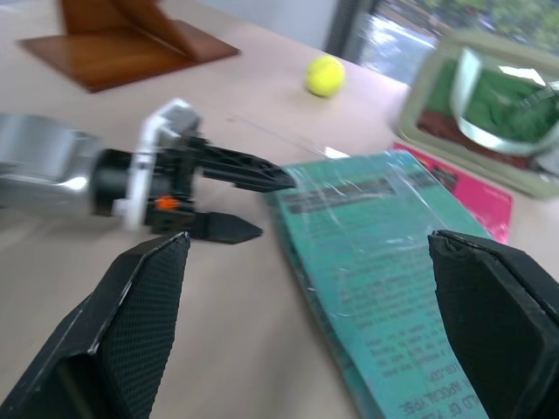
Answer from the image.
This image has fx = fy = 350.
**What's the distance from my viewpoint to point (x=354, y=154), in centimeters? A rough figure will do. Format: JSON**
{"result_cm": 46}

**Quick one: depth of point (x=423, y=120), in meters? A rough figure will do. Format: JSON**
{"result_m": 0.50}

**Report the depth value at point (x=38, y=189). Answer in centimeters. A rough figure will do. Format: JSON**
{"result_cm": 21}

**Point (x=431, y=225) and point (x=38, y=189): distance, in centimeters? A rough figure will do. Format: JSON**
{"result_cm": 30}

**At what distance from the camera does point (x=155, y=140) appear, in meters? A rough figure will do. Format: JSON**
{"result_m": 0.25}

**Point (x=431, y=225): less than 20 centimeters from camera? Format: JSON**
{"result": false}

